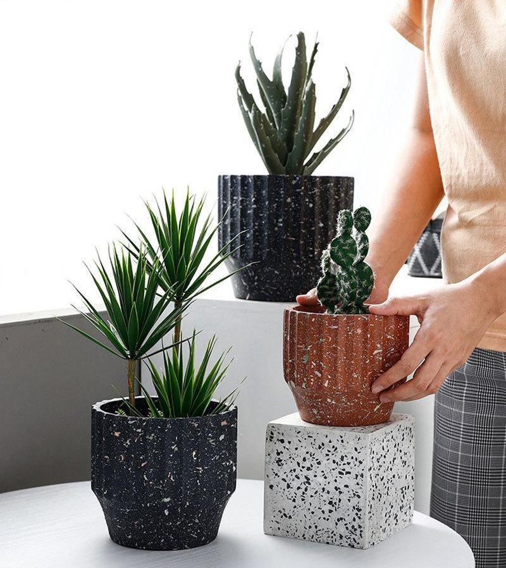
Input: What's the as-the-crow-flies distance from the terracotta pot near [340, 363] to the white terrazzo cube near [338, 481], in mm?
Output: Approx. 132 mm
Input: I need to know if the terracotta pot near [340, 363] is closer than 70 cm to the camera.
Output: No
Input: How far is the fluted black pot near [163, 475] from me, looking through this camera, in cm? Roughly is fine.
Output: Approx. 137 cm
